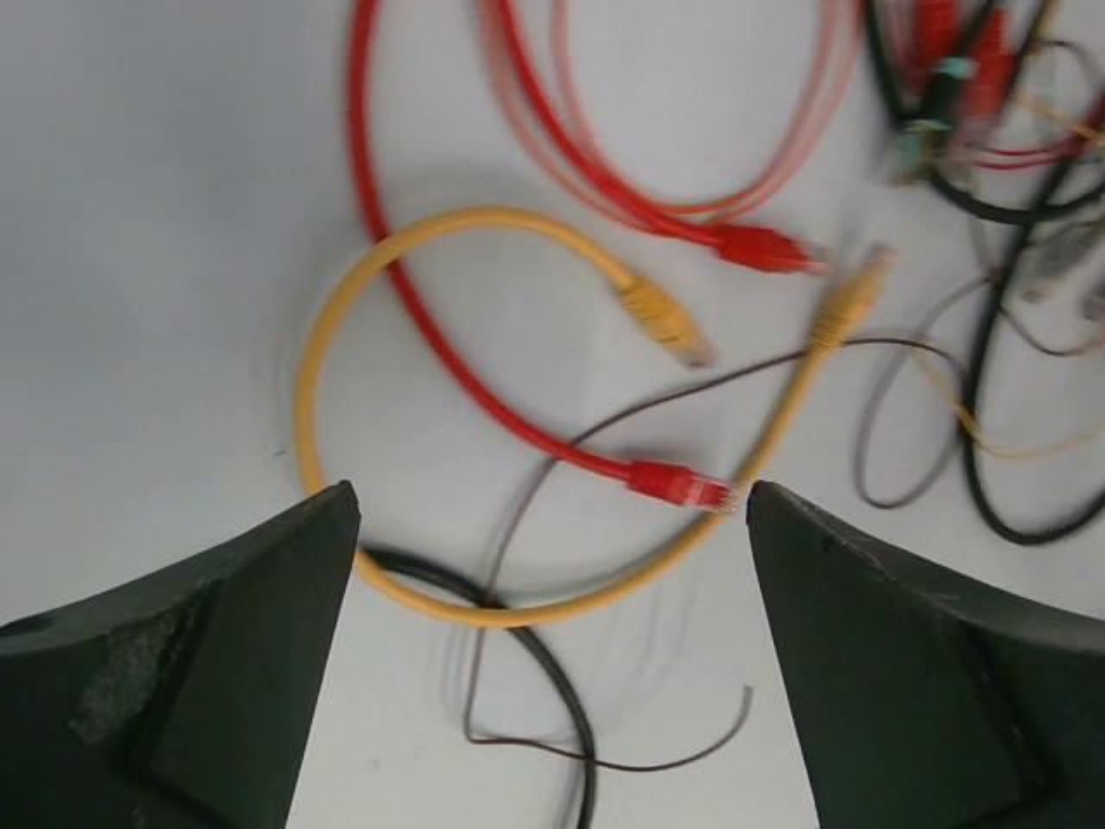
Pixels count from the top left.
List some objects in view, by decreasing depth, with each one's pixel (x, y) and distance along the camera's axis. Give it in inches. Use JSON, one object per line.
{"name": "thin yellow wire", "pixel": [972, 429], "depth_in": 12.1}
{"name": "yellow ethernet cable", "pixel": [848, 303], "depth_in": 9.8}
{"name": "red ethernet cable", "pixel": [681, 486], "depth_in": 9.4}
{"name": "red ethernet cable", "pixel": [764, 249], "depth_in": 9.0}

